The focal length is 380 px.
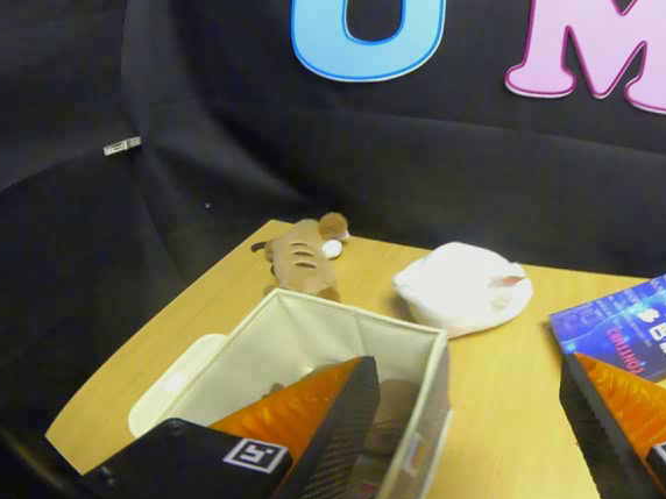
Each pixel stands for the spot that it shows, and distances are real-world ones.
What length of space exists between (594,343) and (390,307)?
30.4 cm

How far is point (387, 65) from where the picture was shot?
0.581 metres

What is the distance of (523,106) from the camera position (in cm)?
52.4

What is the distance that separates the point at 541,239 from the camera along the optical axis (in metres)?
0.649

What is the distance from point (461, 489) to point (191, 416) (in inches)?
10.87

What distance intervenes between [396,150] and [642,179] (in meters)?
0.463

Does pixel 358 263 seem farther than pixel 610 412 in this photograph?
Yes

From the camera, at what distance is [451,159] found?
0.637 meters

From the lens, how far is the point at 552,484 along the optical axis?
11.29 inches

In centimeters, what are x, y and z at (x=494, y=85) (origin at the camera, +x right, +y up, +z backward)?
(24.5, 30.8, -52.4)

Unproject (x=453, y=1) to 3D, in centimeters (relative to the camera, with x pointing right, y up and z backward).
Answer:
(15.4, 45.2, -46.6)

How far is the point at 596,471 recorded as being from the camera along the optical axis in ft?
0.245

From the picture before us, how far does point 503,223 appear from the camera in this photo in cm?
66.6

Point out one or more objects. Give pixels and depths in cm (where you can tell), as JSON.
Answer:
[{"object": "lid", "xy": [169, 387]}, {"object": "box", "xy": [326, 347], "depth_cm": 42.7}, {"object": "white shoe", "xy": [462, 290], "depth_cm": 44.9}, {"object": "plush toy", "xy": [303, 256], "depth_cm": 65.5}]

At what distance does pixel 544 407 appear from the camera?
374 mm

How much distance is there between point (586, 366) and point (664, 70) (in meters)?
0.626

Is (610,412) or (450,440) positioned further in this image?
(450,440)

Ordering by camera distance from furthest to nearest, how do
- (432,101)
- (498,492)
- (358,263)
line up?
(358,263)
(432,101)
(498,492)
